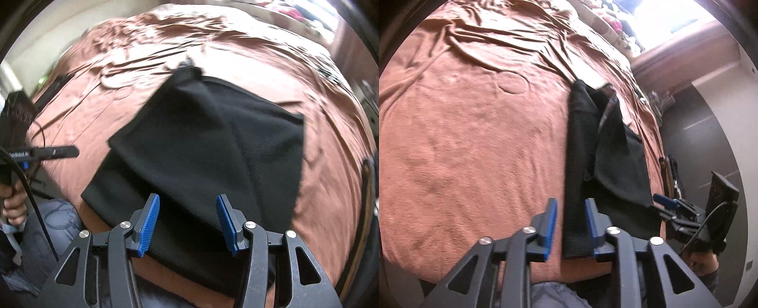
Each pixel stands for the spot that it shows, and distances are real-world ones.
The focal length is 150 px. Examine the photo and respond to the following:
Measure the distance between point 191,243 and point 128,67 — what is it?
0.469 m

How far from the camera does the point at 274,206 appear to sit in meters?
0.157

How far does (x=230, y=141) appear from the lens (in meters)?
0.187

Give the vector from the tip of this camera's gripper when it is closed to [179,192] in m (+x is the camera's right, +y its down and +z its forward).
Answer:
(-0.010, -0.002, 0.027)

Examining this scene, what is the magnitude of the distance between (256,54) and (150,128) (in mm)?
413

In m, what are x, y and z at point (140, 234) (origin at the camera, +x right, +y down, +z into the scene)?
(-0.025, 0.040, 0.071)

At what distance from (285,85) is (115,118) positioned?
0.412 metres

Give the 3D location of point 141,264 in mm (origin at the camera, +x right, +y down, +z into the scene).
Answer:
(-60, 137, 155)

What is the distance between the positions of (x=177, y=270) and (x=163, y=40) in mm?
659

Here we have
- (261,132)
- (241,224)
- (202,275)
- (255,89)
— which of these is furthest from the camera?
(255,89)

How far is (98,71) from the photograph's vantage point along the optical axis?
394mm

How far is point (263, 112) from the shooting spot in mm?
221

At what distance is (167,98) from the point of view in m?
0.193

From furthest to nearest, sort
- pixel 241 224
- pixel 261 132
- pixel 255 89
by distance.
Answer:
pixel 255 89 > pixel 261 132 > pixel 241 224

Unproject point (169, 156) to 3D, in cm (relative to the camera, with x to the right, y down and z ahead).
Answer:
(-2.2, -0.4, 18.1)

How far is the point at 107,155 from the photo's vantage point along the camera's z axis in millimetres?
202

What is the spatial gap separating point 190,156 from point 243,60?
0.352 m

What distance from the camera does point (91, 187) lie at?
181 mm

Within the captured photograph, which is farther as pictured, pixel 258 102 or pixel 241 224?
pixel 258 102

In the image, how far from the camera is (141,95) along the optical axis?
30.6 centimetres

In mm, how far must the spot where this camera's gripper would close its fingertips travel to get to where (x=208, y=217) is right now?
31

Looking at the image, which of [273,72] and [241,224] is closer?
[241,224]

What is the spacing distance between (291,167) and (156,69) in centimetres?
39.0

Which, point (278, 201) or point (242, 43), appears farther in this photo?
point (242, 43)

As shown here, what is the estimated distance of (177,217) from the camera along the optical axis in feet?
0.523

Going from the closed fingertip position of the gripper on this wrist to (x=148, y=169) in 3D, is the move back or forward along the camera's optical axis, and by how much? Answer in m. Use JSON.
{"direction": "forward", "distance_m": 0.041}

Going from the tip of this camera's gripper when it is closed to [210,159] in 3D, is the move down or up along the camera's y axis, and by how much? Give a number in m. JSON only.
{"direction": "up", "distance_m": 0.037}
